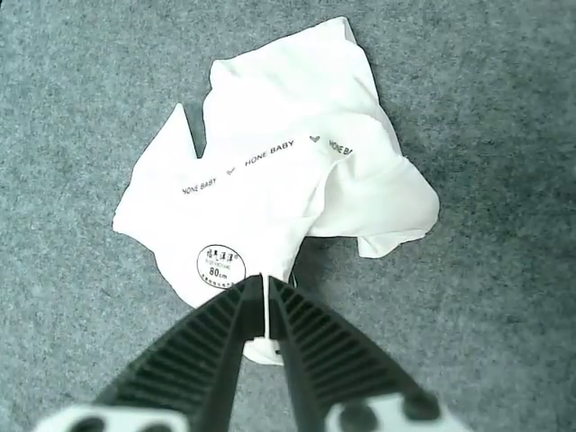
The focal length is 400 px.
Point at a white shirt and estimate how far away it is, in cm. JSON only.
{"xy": [269, 189], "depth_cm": 20.2}
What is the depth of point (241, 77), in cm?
25.9
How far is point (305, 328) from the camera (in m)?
0.105
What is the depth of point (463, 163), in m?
0.249
